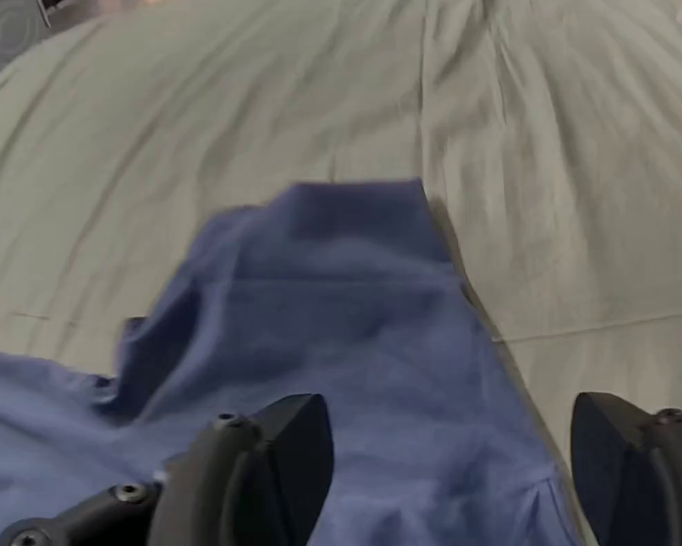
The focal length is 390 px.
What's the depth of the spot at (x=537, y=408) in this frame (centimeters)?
Estimated at 15.1 centimeters.
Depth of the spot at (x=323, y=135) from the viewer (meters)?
Roughly 0.281 meters.
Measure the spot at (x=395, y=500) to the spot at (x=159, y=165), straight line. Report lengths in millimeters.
Roughly 291 millimeters in a straight line.
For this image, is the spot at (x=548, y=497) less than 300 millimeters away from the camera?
Yes
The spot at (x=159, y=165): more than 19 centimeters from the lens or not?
Yes
